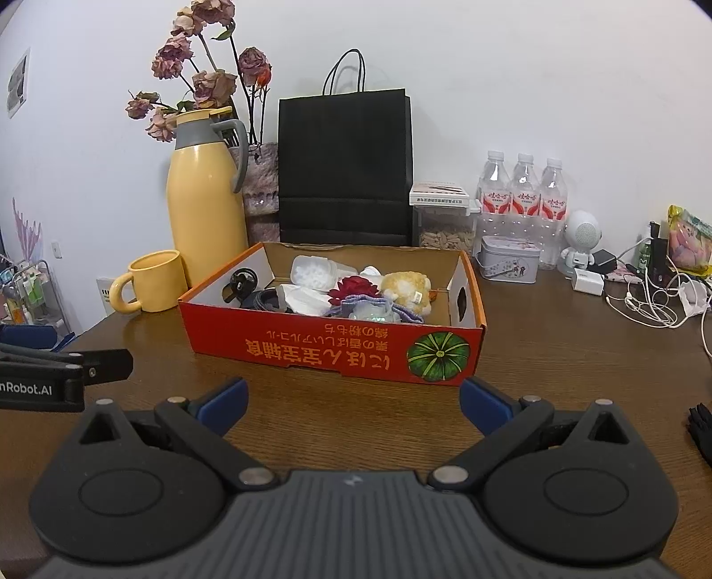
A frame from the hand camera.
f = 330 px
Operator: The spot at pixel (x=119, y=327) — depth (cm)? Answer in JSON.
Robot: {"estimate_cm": 42.8}
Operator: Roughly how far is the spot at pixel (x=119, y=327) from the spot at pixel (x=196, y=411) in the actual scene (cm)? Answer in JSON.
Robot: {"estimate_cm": 47.0}
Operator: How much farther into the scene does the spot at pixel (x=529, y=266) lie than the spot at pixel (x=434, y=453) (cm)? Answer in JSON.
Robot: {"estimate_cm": 28.6}
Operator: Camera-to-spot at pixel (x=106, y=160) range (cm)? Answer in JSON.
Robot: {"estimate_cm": 81.8}
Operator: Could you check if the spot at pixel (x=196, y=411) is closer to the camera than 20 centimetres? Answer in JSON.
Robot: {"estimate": true}
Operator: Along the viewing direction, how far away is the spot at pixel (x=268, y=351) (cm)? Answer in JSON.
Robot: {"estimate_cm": 34.0}
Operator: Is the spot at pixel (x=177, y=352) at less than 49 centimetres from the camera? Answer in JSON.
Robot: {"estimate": true}
